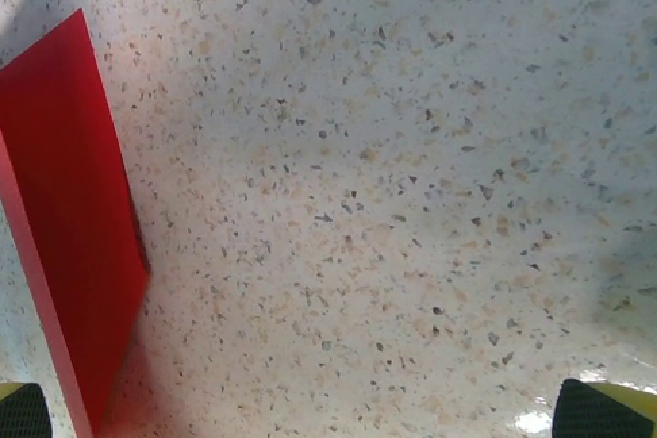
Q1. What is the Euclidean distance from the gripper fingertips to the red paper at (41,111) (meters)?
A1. about 0.181 m

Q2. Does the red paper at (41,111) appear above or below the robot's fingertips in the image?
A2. above

